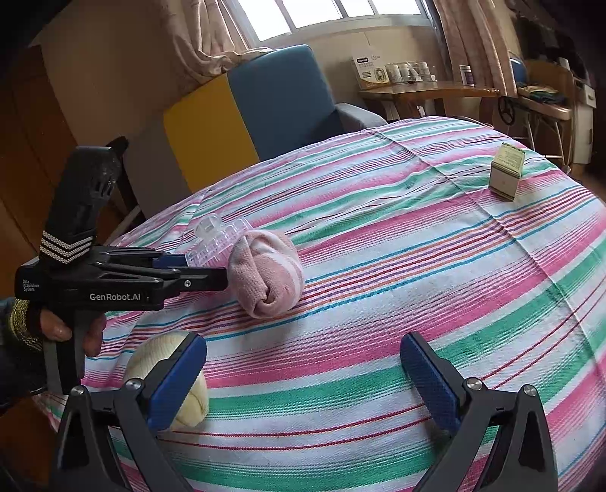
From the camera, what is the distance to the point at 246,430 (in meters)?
0.099

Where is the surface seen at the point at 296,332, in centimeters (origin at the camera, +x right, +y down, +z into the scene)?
(-0.4, 4.1, 13.8)

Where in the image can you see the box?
[505, 179]

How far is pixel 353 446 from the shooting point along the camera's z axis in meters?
0.079

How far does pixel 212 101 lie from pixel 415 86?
0.864 metres

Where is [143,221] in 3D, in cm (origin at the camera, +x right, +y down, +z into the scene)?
(-91.9, -25.8, 110.2)

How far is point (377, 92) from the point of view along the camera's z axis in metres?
0.694

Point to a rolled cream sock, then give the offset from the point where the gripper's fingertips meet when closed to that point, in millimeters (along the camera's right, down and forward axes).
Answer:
(191, 401), offset (-59, 35, -32)

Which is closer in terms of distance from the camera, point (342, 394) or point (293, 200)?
point (342, 394)

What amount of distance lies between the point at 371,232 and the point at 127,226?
125.6 centimetres

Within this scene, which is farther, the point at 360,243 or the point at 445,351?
the point at 360,243

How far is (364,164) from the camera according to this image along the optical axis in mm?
276

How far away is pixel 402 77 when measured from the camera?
0.829m

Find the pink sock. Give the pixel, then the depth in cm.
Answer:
(269, 273), 13.4 cm

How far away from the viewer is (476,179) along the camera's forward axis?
0.580 ft

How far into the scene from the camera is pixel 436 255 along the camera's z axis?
13.9 centimetres

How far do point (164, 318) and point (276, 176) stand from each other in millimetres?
263

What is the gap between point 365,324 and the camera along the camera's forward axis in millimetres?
126

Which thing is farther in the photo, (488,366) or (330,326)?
(330,326)

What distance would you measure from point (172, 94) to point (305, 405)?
1.482 m
